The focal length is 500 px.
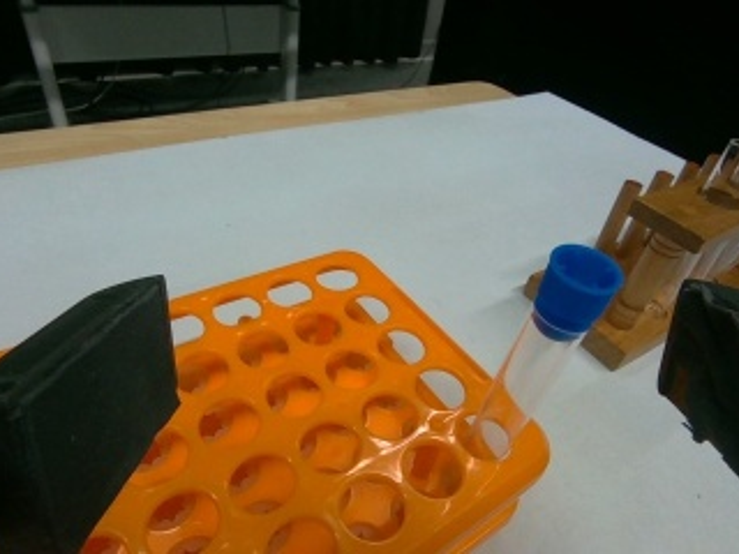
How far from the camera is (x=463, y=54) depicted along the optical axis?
142.4 cm

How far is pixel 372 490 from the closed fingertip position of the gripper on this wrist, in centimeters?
6.3

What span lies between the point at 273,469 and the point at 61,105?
1.65 m

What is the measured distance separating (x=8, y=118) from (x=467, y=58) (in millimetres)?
1458

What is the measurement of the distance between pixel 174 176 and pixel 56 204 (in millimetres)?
74

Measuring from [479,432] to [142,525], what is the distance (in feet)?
0.32

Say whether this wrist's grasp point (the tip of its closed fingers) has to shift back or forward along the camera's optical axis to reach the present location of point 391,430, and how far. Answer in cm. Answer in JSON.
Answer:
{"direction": "forward", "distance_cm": 4.9}

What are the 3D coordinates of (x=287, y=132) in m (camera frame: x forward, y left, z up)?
(0.420, 0.069, 0.121)

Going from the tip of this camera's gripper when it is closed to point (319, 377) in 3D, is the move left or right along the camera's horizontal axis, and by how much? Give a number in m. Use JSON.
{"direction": "left", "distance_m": 0.027}

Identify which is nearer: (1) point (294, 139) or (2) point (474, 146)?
(1) point (294, 139)

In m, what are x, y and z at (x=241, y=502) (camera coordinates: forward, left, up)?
(0.139, 0.036, -0.063)

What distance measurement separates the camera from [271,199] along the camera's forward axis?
13.35 inches

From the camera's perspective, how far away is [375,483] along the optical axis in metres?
0.15

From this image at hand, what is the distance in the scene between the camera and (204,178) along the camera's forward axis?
34.7 centimetres

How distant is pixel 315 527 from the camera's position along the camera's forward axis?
134mm

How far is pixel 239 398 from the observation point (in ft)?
0.53

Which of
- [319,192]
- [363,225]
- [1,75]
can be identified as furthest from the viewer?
[1,75]

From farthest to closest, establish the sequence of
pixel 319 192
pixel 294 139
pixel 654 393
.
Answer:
pixel 294 139, pixel 319 192, pixel 654 393

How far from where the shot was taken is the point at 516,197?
0.39 m

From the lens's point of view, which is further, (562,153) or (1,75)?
(1,75)

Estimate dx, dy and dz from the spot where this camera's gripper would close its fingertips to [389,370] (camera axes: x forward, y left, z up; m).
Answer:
(0.064, 0.003, -0.025)

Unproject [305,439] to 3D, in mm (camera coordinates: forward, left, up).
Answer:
(155, 20, -51)

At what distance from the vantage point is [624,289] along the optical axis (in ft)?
0.84

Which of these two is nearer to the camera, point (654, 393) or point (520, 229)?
point (654, 393)

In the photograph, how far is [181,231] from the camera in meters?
0.30

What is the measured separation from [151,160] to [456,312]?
0.793 ft

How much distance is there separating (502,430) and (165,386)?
0.335 ft
